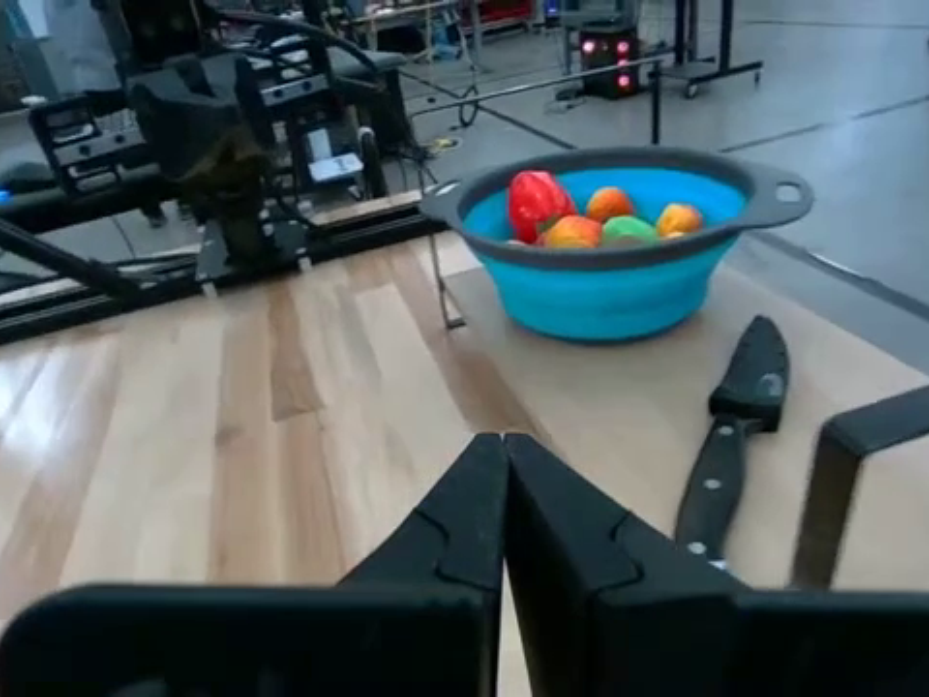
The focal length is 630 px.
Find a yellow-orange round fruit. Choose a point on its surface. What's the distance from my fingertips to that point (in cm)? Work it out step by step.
Where the fingertips would meet: at (504, 460), depth ≈ 10.9 cm
Yellow-orange round fruit: at (573, 233), depth ≈ 39.0 cm
Forward = object depth − fingertip depth = 39.0 − 10.9 = 28.1 cm
Right of the fingertips ≈ 7.0 cm
Down from the fingertips ≈ -9.2 cm
Distance = √(forward² + right² + down²) = √(28.1² + 7.0² + (-9.2)²) = 30.4 cm
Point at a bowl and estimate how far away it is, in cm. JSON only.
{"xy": [618, 293], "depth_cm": 35.5}
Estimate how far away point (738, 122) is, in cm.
367.8
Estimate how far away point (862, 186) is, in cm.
274.3
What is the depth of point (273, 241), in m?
0.710
